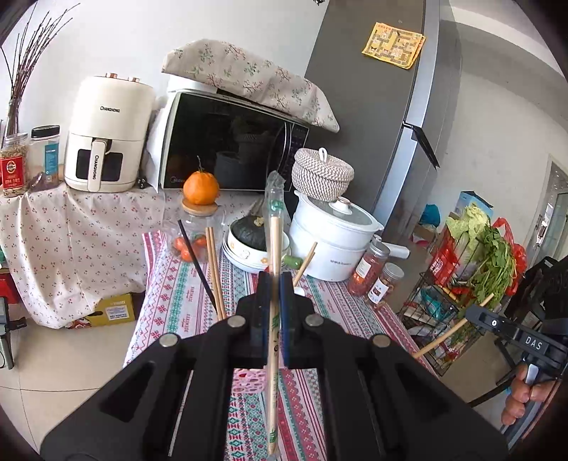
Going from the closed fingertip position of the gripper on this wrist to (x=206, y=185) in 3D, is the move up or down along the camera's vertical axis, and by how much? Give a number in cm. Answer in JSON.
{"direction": "up", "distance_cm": 11.3}

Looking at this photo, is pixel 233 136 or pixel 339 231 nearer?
pixel 339 231

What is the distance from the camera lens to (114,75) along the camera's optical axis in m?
0.338

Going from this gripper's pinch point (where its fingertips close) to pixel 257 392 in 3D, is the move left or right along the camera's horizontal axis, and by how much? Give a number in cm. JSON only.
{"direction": "left", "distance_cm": 2.3}

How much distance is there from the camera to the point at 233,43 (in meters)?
0.627

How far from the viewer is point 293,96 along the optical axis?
21.90 inches

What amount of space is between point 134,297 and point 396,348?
698 millimetres

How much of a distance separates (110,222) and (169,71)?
1.277 ft

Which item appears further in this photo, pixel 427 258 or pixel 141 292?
pixel 427 258

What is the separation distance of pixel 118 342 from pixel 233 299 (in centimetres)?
44.0

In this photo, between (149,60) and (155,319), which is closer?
(155,319)

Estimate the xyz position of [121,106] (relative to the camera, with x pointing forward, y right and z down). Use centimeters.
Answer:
(35.6, -35.0, -26.8)

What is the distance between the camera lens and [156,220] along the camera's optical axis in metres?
0.542

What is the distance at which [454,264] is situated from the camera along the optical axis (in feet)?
1.461

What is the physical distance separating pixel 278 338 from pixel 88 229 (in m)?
0.566

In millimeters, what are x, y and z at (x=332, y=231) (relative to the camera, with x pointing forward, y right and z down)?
(476, 131, 18)

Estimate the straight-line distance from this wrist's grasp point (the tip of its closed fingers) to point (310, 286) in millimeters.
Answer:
413

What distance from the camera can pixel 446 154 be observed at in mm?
2076

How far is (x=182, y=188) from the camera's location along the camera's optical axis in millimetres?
513

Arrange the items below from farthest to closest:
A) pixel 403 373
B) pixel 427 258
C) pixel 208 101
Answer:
pixel 427 258 → pixel 208 101 → pixel 403 373

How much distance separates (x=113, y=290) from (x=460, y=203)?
166.4 centimetres

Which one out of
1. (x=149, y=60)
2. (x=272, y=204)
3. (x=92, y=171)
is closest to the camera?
(x=272, y=204)

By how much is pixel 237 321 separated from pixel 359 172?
776 millimetres

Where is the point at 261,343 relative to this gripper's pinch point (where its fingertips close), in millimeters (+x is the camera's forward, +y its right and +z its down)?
(-60, -4, 9)

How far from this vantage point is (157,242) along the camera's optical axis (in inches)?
20.88

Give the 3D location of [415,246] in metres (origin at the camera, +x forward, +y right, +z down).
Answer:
(2.237, 1.709, 0.279)

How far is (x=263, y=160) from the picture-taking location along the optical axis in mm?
649
